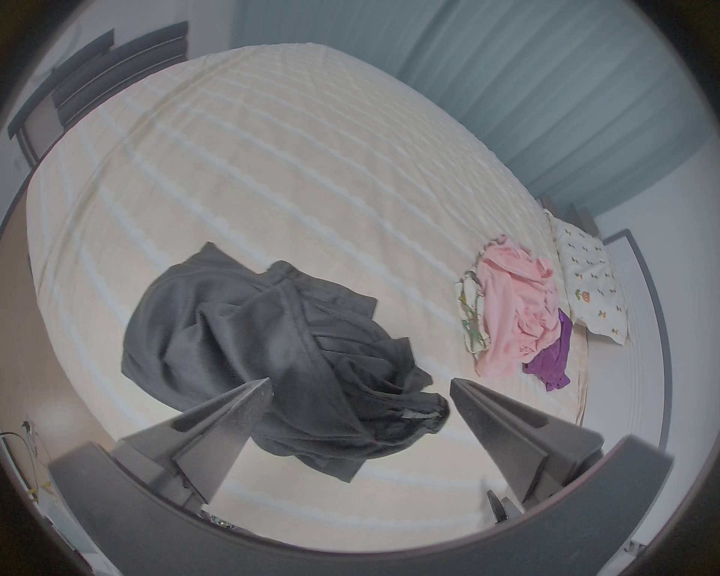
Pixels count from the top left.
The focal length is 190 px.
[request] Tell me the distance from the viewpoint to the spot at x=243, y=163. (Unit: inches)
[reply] 9.2 in
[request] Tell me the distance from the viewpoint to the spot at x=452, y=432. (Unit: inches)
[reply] 9.0 in
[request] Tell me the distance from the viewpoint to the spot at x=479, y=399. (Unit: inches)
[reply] 2.6 in
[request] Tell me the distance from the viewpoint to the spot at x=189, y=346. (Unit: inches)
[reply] 4.3 in
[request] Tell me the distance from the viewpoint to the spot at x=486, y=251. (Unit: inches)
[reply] 13.2 in
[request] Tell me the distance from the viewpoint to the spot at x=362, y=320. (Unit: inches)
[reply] 8.7 in
